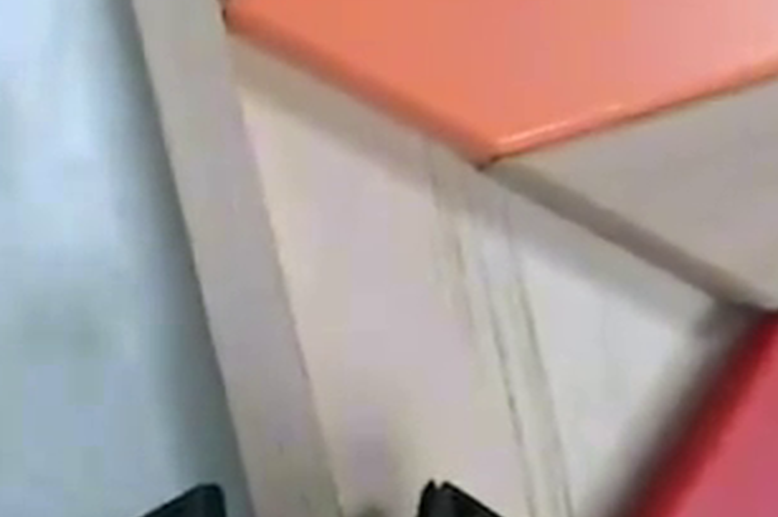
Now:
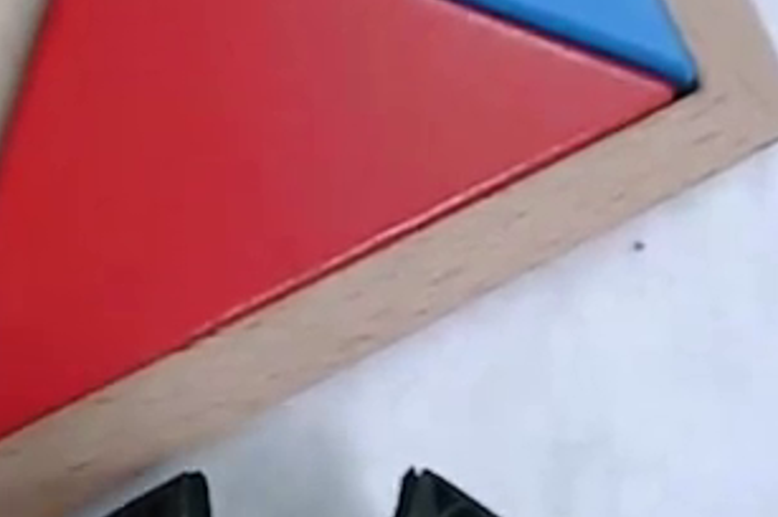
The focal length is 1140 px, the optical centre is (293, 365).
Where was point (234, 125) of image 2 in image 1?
out of view
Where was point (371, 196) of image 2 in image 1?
out of view
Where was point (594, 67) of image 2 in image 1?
out of view
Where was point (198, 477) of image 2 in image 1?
out of view
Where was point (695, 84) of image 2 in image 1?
out of view
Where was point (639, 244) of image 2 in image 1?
out of view
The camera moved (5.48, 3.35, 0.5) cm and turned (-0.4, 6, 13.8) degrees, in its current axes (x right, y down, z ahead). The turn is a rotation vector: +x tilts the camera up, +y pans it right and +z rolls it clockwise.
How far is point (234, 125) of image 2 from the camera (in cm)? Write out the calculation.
Match in image 1: out of view, so can't triangulate
Estimated depth ≈ 11.8 cm
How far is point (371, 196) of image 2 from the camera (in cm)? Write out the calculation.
Match in image 1: out of view, so can't triangulate
Estimated depth ≈ 12.0 cm
